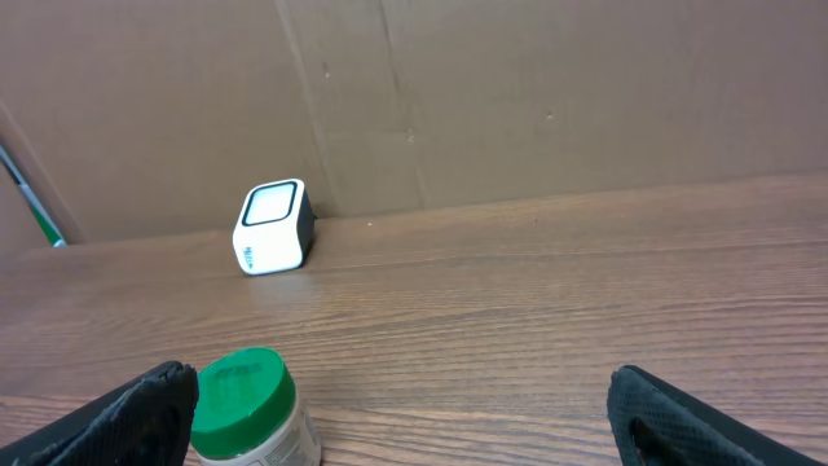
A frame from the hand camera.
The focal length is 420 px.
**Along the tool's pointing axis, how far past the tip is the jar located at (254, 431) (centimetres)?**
9.5 cm

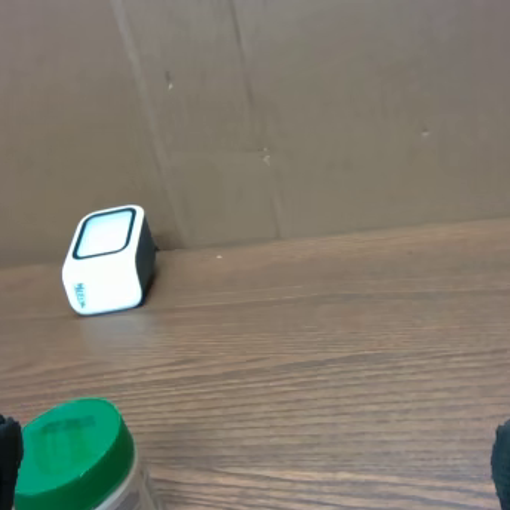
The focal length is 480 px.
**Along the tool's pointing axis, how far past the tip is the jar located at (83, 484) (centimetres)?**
9.6 cm

